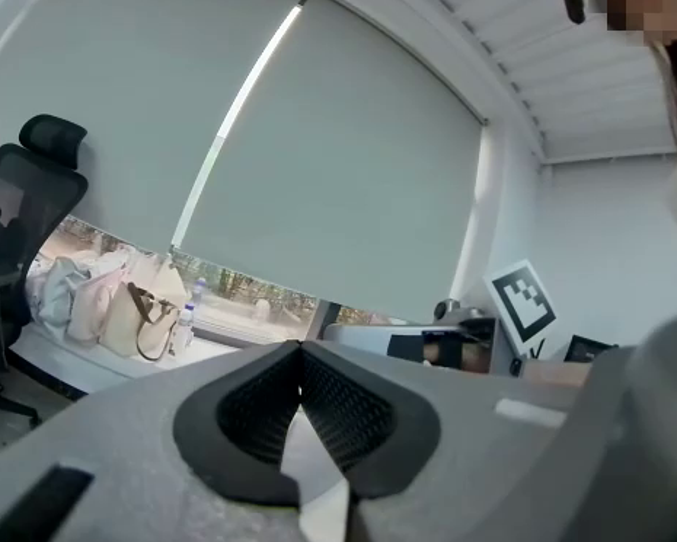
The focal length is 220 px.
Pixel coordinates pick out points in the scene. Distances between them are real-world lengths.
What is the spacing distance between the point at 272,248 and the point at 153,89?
36.45 inches

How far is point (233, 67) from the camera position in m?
0.68

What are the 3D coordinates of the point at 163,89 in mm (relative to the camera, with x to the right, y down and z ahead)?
(-735, -770, 559)

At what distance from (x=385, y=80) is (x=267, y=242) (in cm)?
121.7

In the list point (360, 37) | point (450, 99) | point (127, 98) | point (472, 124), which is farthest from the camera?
point (472, 124)

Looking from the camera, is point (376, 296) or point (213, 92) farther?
point (376, 296)

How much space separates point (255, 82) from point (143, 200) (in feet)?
2.46

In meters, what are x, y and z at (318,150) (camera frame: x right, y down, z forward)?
(-0.085, -0.577, 0.957)

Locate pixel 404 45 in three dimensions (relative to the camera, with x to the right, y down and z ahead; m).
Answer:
(0.547, -1.530, 1.069)

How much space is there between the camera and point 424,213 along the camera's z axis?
135.8cm

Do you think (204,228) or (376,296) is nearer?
(204,228)

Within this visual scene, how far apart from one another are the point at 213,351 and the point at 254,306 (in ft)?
1.71

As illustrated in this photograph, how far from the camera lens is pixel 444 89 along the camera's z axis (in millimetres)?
1324

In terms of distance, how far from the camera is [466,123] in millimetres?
1492

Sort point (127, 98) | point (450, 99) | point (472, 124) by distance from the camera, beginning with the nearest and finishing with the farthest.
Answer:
1. point (127, 98)
2. point (450, 99)
3. point (472, 124)

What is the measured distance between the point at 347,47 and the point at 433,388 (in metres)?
1.57

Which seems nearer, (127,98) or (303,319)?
(127,98)

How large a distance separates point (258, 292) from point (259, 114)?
3.525 ft

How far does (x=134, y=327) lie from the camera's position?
604 mm

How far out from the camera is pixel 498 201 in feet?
4.87

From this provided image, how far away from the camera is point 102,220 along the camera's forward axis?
57.5cm

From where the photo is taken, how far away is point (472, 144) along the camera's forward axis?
1.55m

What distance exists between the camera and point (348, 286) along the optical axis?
3.870 ft
